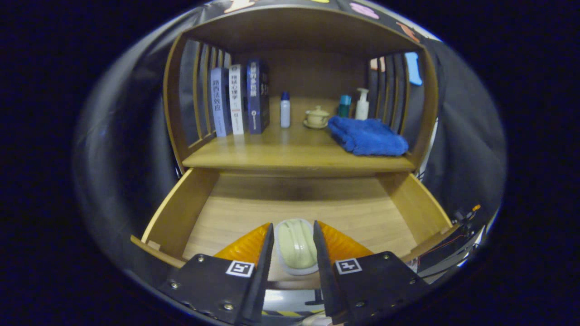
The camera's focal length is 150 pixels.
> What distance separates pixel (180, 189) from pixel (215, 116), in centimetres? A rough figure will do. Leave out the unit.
27
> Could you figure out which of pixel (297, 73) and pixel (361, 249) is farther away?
pixel (297, 73)
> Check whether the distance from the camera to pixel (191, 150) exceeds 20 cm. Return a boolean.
True
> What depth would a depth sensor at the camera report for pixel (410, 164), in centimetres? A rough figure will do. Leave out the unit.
29
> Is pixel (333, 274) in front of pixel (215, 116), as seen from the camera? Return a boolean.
True
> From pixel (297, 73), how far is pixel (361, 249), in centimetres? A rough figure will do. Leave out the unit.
61
